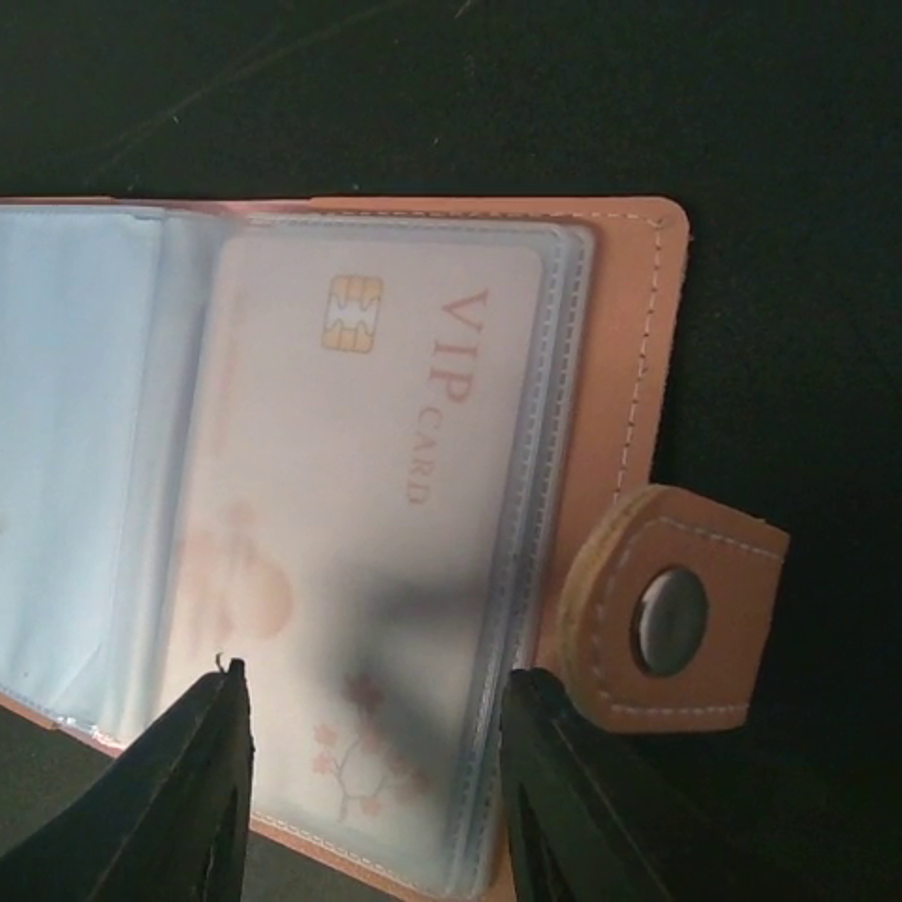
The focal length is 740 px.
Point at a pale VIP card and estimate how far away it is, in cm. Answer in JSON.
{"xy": [365, 361], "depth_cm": 11.1}
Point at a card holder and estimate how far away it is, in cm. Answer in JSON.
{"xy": [344, 527], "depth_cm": 11.2}
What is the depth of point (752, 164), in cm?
9.5
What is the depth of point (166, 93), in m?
0.143
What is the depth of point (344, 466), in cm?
11.2
